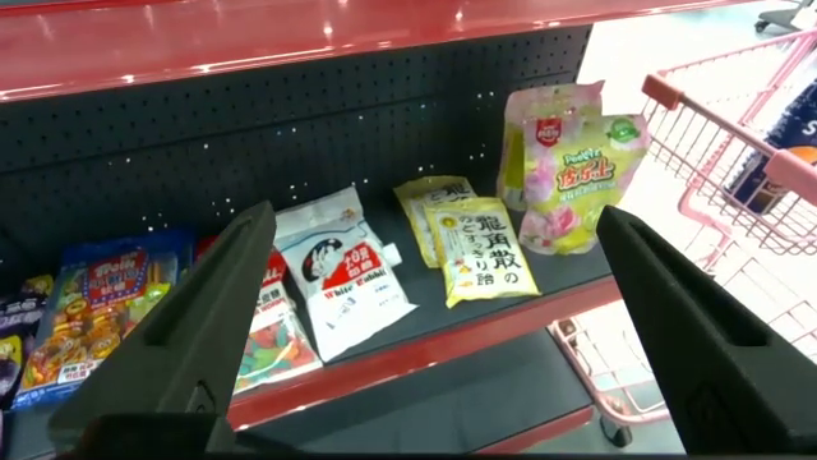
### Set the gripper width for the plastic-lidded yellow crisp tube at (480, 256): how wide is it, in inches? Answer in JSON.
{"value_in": 4.9}

